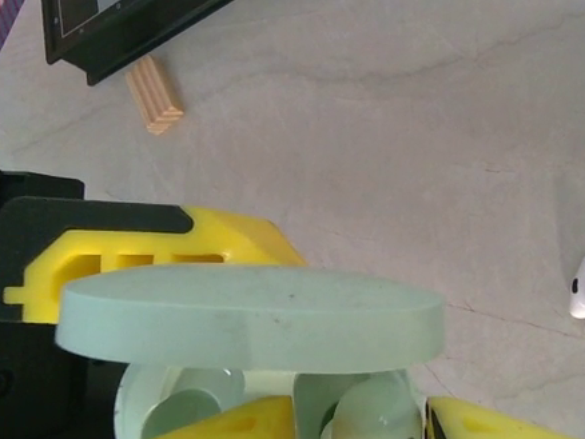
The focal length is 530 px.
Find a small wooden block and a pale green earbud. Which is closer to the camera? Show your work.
Small wooden block: at (154, 94), depth ~ 40.5 cm
Pale green earbud: at (381, 431), depth ~ 8.6 cm
Comparison: 8.6 < 40.5
Answer: pale green earbud
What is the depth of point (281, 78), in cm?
37.6
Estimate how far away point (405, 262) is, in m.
0.31
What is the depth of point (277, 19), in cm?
38.9
